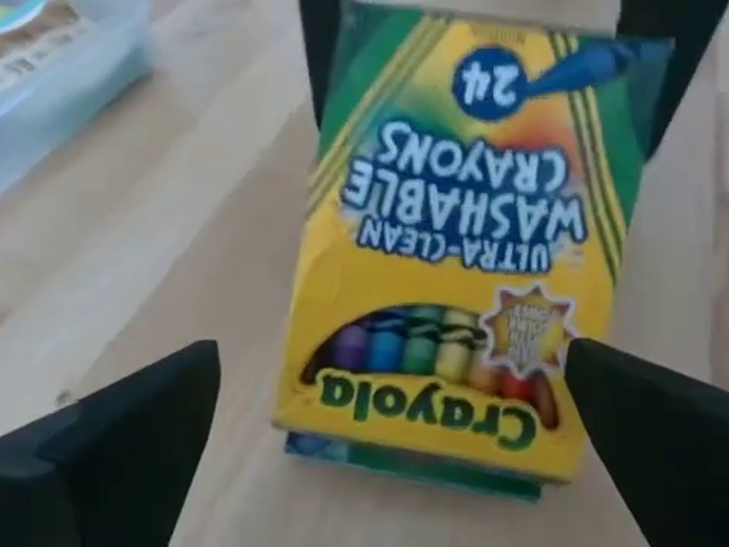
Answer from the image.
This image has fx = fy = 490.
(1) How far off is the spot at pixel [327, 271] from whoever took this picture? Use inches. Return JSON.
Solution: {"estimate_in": 4.7}
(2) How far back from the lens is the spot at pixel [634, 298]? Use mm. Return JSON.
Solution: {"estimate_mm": 174}
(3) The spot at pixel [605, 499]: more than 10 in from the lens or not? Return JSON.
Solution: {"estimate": false}
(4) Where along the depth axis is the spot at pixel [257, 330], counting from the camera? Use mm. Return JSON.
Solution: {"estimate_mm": 175}
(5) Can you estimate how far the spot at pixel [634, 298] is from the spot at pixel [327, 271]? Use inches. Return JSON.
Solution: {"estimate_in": 4.6}
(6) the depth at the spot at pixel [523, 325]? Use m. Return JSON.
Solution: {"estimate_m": 0.115}
